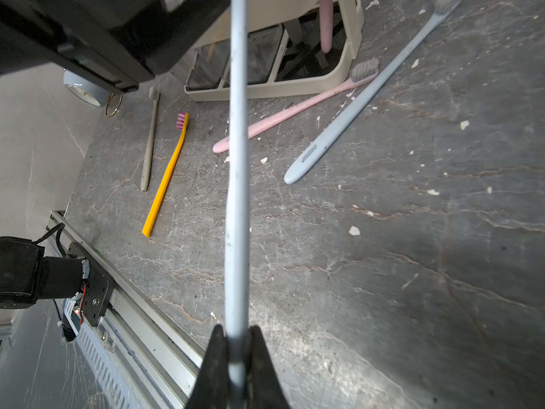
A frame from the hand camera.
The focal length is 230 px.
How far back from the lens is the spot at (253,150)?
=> Estimated at 260 millimetres.
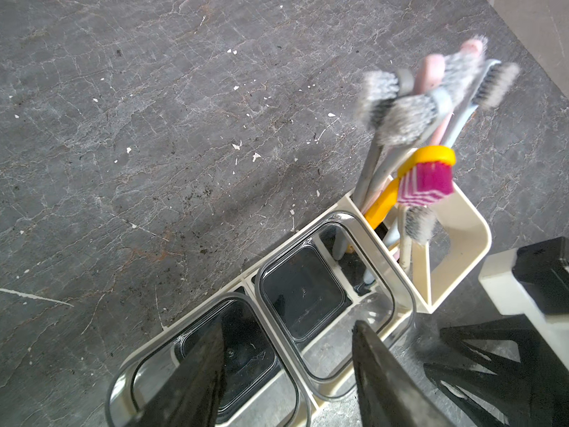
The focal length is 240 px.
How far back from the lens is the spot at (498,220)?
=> Estimated at 292 millimetres.
